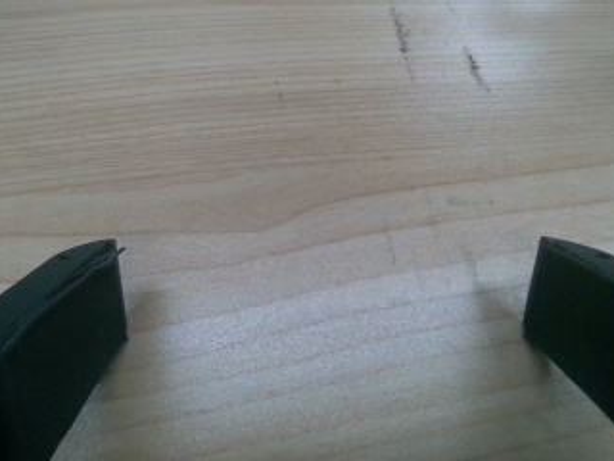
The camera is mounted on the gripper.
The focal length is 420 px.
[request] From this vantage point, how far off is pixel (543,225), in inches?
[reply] Somewhere near 4.9 inches.
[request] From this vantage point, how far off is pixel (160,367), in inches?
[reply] Somewhere near 4.0 inches.
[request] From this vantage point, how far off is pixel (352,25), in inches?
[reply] Somewhere near 6.0 inches.
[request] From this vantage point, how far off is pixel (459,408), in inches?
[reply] Somewhere near 4.0 inches.
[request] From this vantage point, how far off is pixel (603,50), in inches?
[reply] Somewhere near 6.1 inches.
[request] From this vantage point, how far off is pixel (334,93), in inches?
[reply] Somewhere near 5.5 inches.
